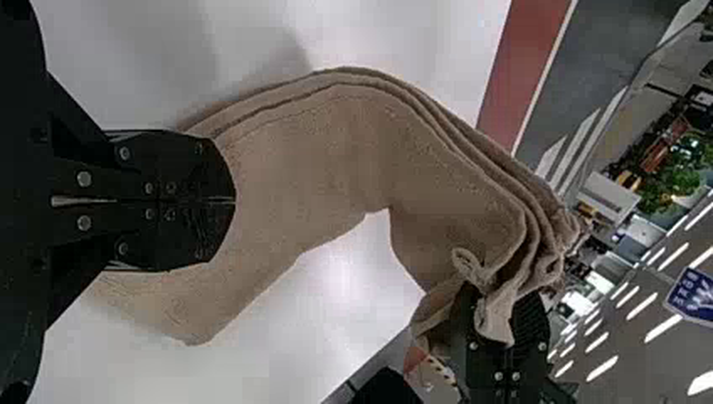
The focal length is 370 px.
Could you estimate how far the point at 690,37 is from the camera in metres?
6.128

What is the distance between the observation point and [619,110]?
5.762 meters

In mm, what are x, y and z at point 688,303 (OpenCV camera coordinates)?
(2285, 712, 2485)

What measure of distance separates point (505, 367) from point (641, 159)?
1149.7 cm

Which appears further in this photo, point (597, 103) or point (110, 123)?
point (597, 103)

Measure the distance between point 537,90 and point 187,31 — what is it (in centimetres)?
323.8

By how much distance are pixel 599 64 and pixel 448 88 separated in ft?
14.425

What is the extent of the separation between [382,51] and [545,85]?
3238 millimetres

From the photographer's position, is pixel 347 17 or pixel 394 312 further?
pixel 394 312

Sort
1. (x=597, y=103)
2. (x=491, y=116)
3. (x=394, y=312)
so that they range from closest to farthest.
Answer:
(x=394, y=312) → (x=491, y=116) → (x=597, y=103)

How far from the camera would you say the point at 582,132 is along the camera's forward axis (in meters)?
5.019

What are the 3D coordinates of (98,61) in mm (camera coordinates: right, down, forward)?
(-125, -67, 175)

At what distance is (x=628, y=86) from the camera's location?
5.469 metres

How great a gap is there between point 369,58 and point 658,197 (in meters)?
11.080

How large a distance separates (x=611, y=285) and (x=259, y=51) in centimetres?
1233.3

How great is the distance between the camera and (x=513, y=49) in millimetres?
2246

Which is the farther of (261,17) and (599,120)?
(599,120)

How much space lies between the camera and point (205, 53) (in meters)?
0.206

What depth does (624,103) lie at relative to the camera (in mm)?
5637

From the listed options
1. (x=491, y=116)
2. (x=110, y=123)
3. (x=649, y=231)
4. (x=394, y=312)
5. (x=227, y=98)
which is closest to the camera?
(x=110, y=123)

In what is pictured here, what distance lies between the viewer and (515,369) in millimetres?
267

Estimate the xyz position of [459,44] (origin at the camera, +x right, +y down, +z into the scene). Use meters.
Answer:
(0.103, -0.156, 0.363)

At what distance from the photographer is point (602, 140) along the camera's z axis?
6274mm
